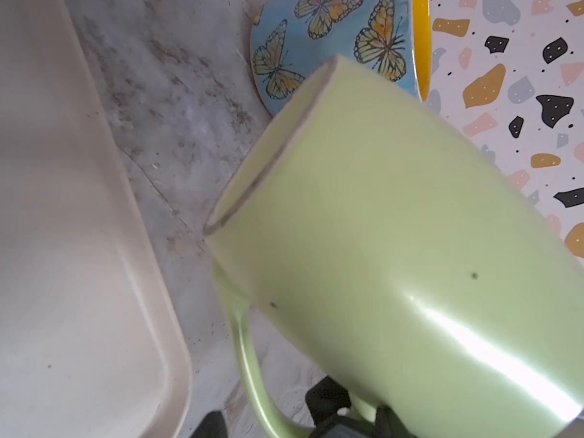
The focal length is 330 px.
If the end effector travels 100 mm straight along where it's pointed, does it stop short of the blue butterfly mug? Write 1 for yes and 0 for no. 1
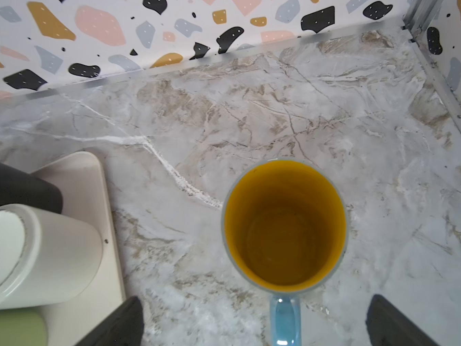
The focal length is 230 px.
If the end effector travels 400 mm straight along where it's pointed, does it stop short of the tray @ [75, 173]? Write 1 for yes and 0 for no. 0
